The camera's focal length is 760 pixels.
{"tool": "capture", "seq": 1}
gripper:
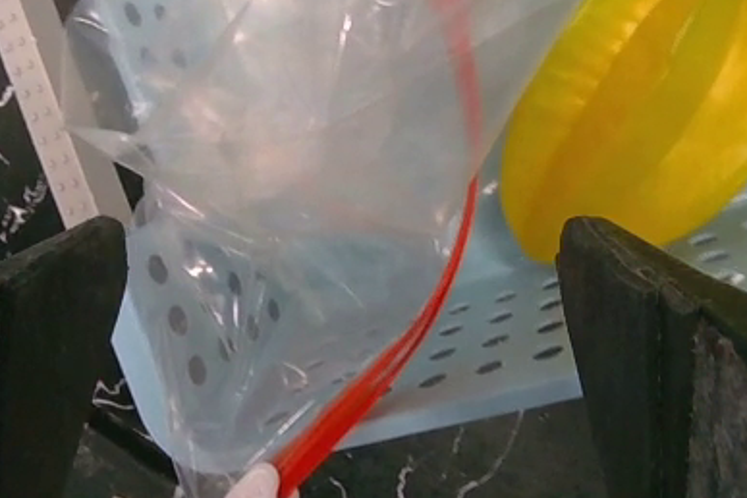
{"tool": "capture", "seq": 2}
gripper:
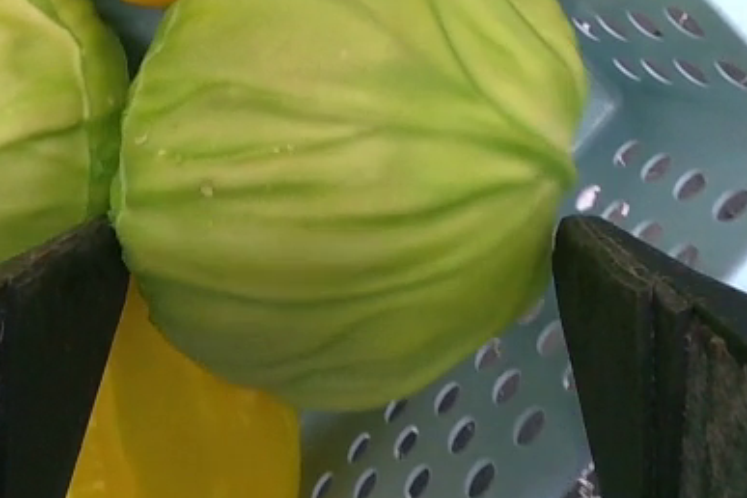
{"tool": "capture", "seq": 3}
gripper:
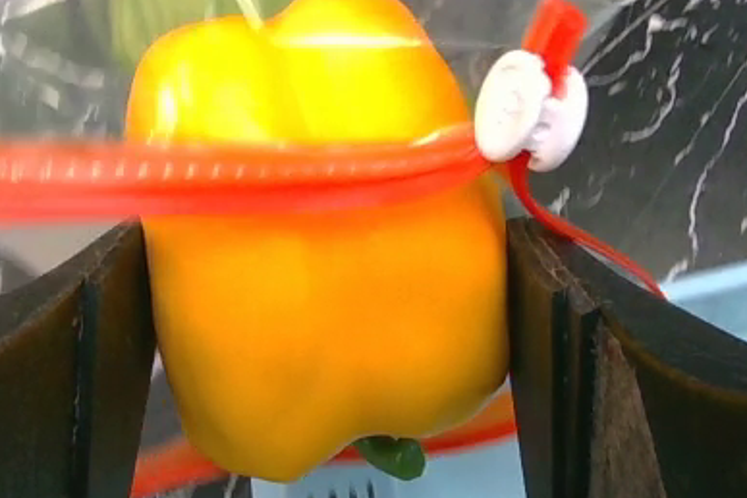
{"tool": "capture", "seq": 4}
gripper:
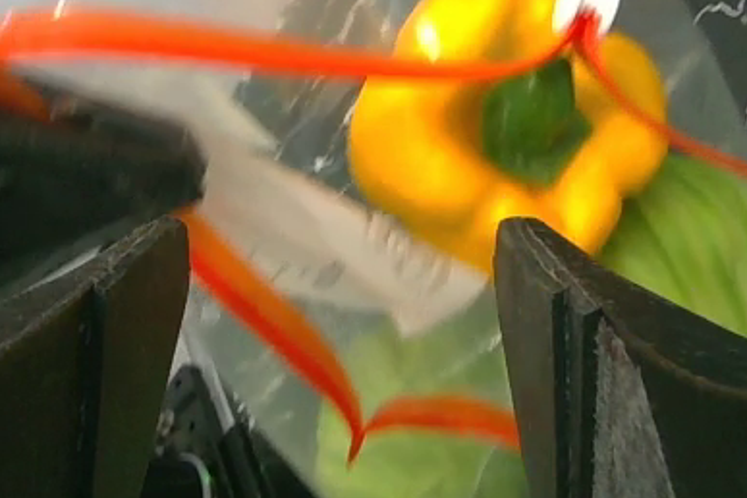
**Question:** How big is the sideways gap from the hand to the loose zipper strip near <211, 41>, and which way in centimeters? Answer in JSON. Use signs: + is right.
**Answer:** {"right_cm": -2.2}

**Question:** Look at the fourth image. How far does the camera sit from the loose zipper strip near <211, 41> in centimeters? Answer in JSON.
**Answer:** {"estimate_cm": 13.3}

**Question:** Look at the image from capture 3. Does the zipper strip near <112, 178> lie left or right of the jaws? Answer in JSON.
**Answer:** {"estimate": "left"}

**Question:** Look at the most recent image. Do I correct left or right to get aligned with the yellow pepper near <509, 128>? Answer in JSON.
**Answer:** {"estimate": "right"}

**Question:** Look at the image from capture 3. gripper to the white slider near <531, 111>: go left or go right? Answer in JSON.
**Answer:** {"estimate": "right"}

